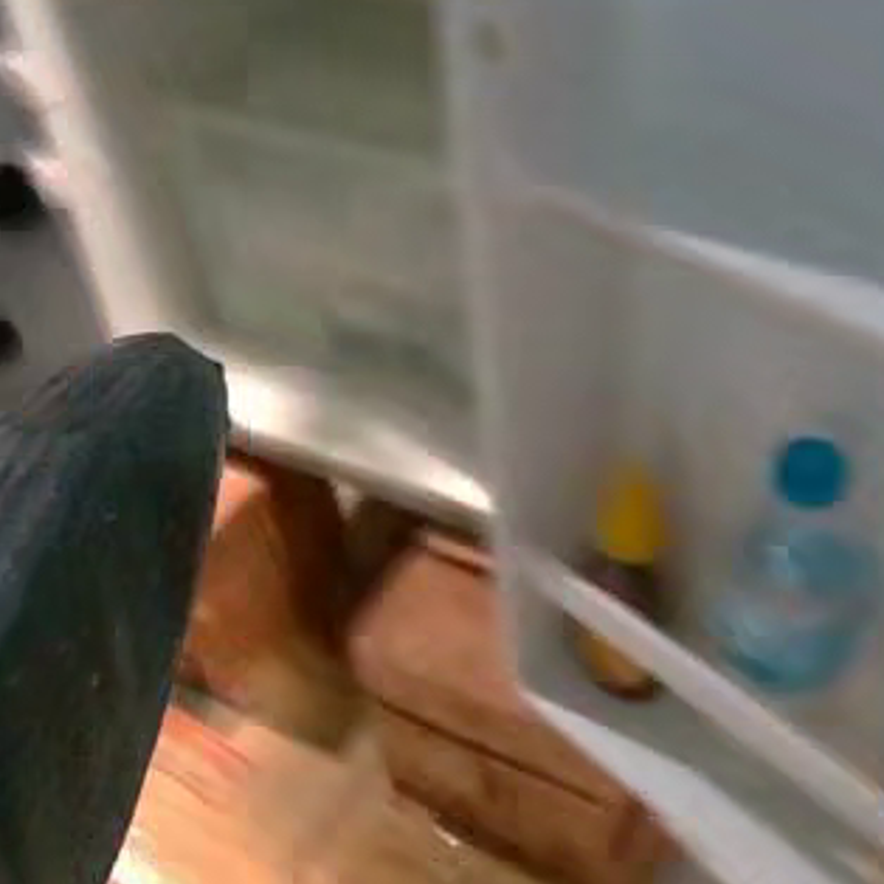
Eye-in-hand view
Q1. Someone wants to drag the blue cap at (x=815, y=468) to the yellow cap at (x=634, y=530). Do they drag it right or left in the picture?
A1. left

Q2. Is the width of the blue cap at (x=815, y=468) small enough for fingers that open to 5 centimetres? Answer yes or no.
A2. yes

